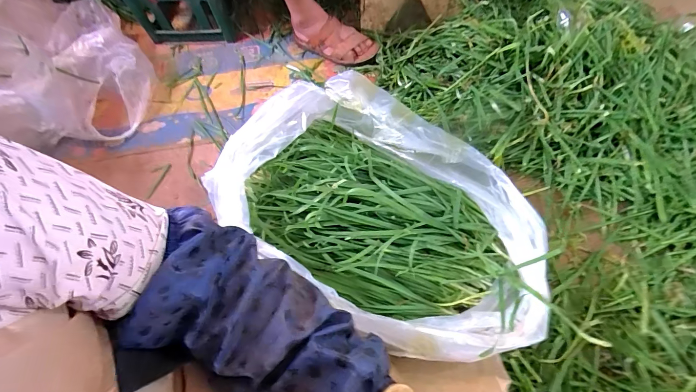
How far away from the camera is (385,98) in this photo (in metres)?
0.602

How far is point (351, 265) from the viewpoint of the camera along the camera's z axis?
1.819 ft

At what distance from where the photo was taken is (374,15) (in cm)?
95.5

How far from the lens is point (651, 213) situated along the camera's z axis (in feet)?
2.220

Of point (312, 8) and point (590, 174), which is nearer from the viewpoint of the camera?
point (590, 174)

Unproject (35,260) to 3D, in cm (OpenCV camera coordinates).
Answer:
(-16.3, 3.4, 17.0)

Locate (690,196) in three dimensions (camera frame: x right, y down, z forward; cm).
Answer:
(69.1, 0.1, 65.5)

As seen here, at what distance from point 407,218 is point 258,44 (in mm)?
751

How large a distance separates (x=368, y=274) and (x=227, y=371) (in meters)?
0.357

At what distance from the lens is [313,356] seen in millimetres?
206

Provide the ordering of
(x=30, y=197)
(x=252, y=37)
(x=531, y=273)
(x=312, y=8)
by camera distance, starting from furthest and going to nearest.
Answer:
1. (x=252, y=37)
2. (x=312, y=8)
3. (x=531, y=273)
4. (x=30, y=197)

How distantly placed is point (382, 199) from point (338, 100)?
0.193 m

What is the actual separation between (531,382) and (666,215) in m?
0.447

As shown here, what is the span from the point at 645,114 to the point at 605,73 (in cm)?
12.0

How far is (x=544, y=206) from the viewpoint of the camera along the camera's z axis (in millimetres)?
731

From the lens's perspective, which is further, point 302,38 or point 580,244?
point 302,38

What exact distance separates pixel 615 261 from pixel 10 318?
2.908 feet

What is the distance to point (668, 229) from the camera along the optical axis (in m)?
0.664

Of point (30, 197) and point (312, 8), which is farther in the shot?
point (312, 8)

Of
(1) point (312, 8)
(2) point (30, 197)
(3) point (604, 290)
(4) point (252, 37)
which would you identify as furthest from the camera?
(4) point (252, 37)

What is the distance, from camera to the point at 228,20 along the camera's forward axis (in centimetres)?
93.3

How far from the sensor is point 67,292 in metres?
0.177

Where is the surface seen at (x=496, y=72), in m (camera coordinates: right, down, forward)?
(0.321, -0.266, 0.702)
